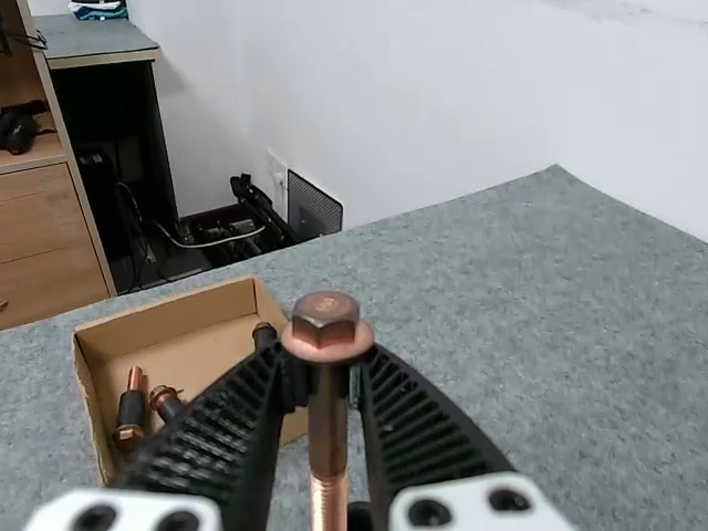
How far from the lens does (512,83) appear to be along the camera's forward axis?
764mm

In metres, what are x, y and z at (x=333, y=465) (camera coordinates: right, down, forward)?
(-0.002, 0.055, 0.136)

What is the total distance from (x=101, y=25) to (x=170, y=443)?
6.182ft

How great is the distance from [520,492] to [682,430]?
0.382 meters

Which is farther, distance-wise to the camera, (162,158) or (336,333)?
(162,158)

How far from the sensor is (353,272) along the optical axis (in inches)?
21.90

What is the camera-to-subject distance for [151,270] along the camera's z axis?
1.619 metres

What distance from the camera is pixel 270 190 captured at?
5.722 ft

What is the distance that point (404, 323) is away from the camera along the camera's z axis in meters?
0.486

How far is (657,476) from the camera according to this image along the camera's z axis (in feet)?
1.119

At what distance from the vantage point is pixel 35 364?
467mm

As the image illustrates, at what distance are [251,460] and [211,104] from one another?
1.704 m

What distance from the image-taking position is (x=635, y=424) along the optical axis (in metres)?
0.378

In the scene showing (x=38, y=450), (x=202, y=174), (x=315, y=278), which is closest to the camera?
(x=38, y=450)

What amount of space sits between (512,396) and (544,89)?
49.8 cm

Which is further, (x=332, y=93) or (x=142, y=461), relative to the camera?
(x=332, y=93)

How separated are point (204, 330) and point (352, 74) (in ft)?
2.638

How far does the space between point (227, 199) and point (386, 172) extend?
0.883m

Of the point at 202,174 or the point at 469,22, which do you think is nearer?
the point at 469,22

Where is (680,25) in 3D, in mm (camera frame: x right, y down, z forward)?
(378, -260, 554)

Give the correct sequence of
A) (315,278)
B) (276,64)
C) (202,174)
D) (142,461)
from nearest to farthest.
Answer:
(142,461)
(315,278)
(276,64)
(202,174)

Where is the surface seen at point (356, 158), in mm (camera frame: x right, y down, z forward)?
(41, -244, 1208)

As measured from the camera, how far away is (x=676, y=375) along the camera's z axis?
414mm
